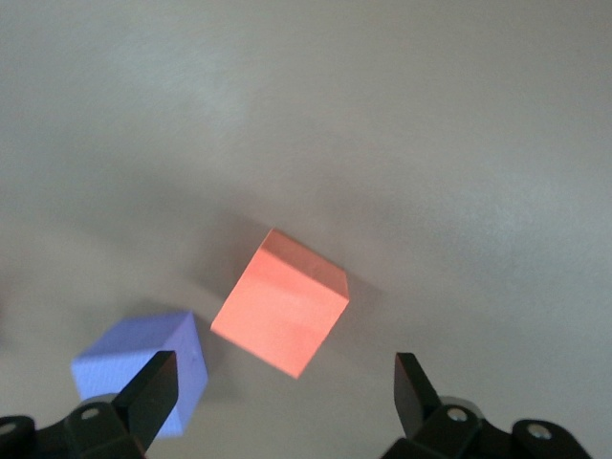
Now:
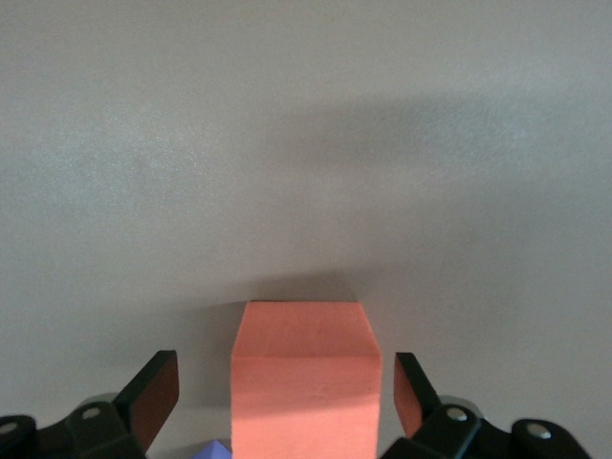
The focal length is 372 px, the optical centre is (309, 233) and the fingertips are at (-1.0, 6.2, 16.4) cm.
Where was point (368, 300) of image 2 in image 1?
[351, 274]
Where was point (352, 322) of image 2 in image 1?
[336, 277]
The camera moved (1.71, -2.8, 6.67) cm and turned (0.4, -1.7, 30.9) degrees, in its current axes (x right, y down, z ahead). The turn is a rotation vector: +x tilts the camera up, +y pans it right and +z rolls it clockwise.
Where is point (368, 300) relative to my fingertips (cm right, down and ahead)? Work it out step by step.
In image 1: (351, 274)
Lens distortion: small
Without the rotation = (351, 274) rotated by (-0.4, 1.7, -30.9) degrees = (378, 246)
Disparity in y = 246 - 300 = -54 px
Pixels from centre = 246 - 233 = 13 px
Depth = (focal length * move down - pixels from centre * move ahead) / disparity = (372 * (-2.8) - 13 * 6.67) / (-54) = (-1041.6 - 86.71) / (-54) = -1128.31 / (-54) = 20.9 cm
Right of the camera = (x - centre x) * depth / focal length = (368 - 309) * 20.9 / 372 = 3.3 cm
Down from the camera = (y - centre y) * depth / focal length = (300 - 233) * 20.9 / 372 = 3.8 cm
From the fingertips = (right, down, depth) - fingertips = (3.3, 3.8, 20.9) - (-1.0, 6.2, 16.4) = (4.3, -2.4, 4.5) cm
Would the fingertips close on that exact spot? no
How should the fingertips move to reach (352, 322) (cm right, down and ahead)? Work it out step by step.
In image 1: (336, 277)
Lens distortion: small
Without the rotation = (336, 277) rotated by (-0.4, 1.7, -30.9) degrees = (366, 257)
Disparity in y = 257 - 322 = -65 px
Pixels from centre = 257 - 233 = 24 px
Depth = (focal length * move down - pixels from centre * move ahead) / disparity = (372 * (-2.8) - 24 * 6.67) / (-65) = (-1041.6 - 160.08) / (-65) = -1201.68 / (-65) = 18.5 cm
Right of the camera = (x - centre x) * depth / focal length = (352 - 309) * 18.5 / 372 = 2.1 cm
Down from the camera = (y - centre y) * depth / focal length = (322 - 233) * 18.5 / 372 = 4.4 cm
From the fingertips = (right, down, depth) - fingertips = (2.1, 4.4, 18.5) - (-1.0, 6.2, 16.4) = (3.1, -1.8, 2.1) cm
Would the fingertips close on that exact spot? no
